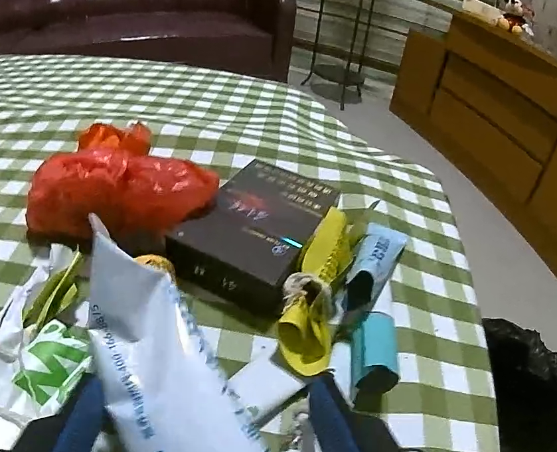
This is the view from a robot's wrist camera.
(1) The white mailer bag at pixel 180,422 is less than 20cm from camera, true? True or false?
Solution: true
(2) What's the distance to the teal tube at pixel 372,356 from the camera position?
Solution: approximately 13.7cm
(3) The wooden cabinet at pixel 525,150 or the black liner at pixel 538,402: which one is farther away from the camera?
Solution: the wooden cabinet
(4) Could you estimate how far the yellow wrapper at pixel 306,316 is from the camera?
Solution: approximately 15.6cm
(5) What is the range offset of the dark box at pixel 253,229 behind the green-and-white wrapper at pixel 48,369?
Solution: approximately 7.5cm
